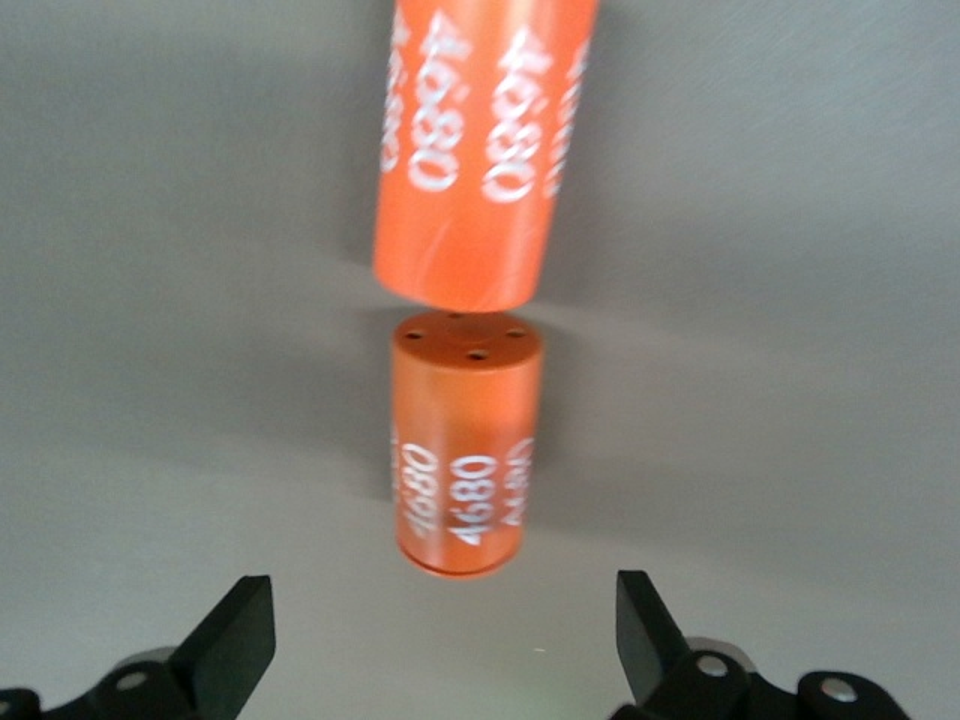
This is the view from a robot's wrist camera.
Work out how far the gripper fingertips are from the orange labelled cylinder at [485, 71]. Tell me briefly.
Answer: The orange labelled cylinder at [485, 71] sits 132 mm from the gripper's fingertips.
